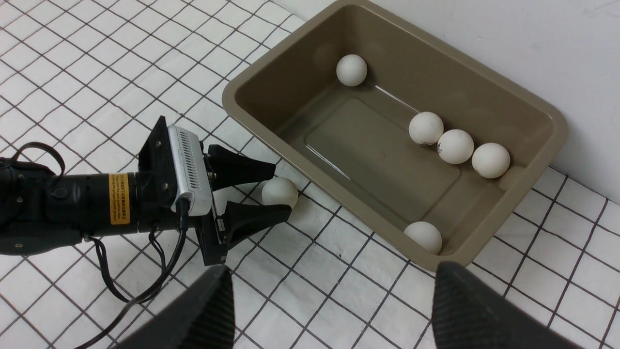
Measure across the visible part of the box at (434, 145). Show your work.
Real size ≈ 30.6 cm
Opposite edges: (293, 32), (513, 209)
Apparent size = √((513 - 293)² + (209 - 32)²) = 282 px
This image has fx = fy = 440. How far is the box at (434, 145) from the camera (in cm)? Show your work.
Depth = focal length × real size / apparent size = 440 × 30.6 / 282 = 47.7 cm
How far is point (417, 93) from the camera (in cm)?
55.5
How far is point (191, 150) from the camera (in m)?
0.38
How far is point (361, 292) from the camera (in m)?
0.45
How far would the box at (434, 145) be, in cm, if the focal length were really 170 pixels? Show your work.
Depth = focal length × real size / apparent size = 170 × 30.6 / 282 = 18.4 cm
